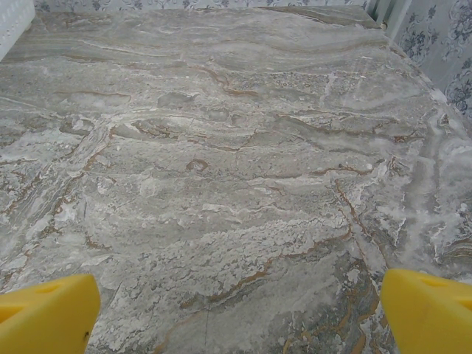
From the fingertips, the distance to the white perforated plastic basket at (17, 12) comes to 352 millimetres.
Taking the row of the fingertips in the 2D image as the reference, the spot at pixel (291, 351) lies below it.
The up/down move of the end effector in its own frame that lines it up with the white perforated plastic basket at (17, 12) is 99 millimetres up.
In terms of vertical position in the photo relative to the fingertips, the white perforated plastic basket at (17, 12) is further up.
